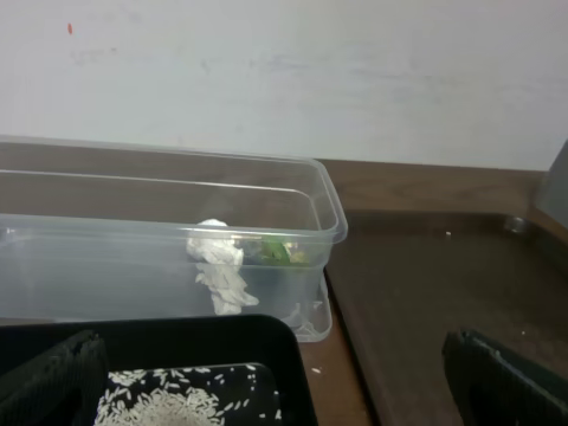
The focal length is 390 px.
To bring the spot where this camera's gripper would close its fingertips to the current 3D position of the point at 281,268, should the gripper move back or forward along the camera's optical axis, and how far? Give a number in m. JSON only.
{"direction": "forward", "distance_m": 0.174}

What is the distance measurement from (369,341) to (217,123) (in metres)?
0.39

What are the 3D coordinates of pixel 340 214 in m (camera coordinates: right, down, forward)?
(0.040, 0.001, 0.277)

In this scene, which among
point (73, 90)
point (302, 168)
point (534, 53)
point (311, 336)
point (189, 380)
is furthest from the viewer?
point (534, 53)

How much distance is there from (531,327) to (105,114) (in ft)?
1.88

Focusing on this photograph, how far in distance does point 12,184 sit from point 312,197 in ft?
0.90

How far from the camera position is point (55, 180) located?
347mm

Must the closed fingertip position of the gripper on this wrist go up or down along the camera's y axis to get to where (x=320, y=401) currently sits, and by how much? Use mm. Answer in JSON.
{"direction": "down", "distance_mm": 95}

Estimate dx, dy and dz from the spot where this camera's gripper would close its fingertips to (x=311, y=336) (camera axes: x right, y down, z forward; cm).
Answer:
(2.5, 6.4, 21.0)

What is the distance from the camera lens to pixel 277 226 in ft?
1.28

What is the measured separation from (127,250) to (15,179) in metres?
0.18

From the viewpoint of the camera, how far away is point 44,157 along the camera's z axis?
33.7 cm

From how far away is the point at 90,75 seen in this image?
51.9 centimetres

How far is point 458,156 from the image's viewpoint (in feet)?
2.14

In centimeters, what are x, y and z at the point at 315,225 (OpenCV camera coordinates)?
(2.6, 1.0, 32.3)

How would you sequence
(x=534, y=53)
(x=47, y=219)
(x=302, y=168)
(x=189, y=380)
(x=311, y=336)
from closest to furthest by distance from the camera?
(x=47, y=219) → (x=189, y=380) → (x=311, y=336) → (x=302, y=168) → (x=534, y=53)

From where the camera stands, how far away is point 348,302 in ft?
1.13

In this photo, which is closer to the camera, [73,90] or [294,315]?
[294,315]

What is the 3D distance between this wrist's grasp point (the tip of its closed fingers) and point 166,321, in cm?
17.6

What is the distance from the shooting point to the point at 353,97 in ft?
1.90

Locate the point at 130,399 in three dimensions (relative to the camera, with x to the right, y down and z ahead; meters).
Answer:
(-0.098, 0.120, 0.242)

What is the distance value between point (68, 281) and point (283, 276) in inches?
5.94

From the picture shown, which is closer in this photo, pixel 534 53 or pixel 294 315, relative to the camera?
pixel 294 315

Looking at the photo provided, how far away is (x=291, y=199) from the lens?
37.2 centimetres

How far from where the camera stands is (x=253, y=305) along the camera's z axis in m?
0.29

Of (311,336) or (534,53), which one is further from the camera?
(534,53)

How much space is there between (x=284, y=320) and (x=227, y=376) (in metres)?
0.06
